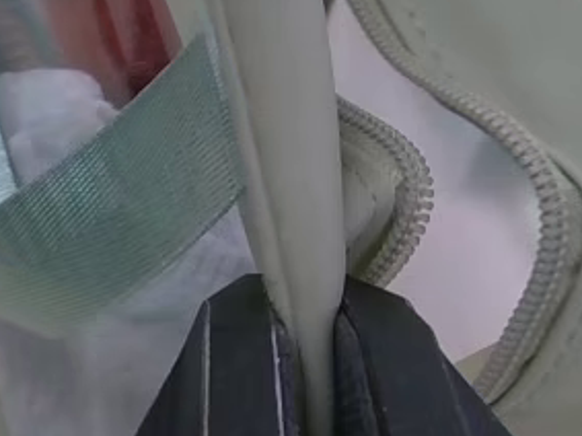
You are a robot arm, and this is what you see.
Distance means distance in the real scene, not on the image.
The spot at (120, 262) is how far from the spot at (270, 208)? Tell me briefly.
=> About 44 mm apart.
the spot at (159, 223) or the spot at (44, 311) nearer to camera
Answer in a sentence.
=> The spot at (159, 223) is closer.
How far away does the spot at (212, 416) sit from the point where this was shot? Tell me briefly.
=> Depth: 66 mm.
